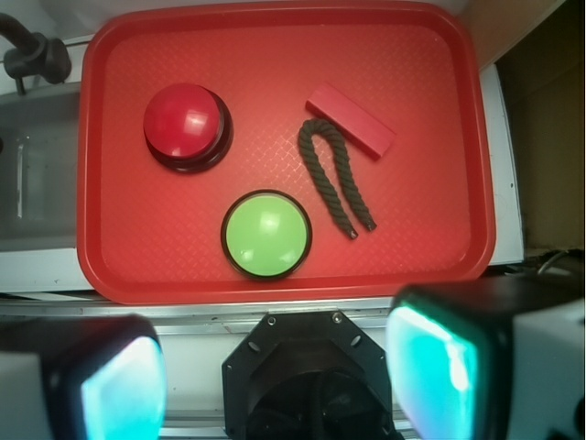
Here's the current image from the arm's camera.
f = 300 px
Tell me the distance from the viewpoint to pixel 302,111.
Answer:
It's about 11.8 inches away.
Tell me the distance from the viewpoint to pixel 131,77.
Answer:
It's about 11.8 inches away.
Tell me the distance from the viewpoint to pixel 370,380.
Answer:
It's about 10.1 inches away.
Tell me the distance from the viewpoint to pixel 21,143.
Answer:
It's about 11.5 inches away.
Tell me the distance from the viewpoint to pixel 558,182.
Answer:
It's about 10.7 inches away.
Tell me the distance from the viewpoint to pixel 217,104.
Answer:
It's about 10.7 inches away.
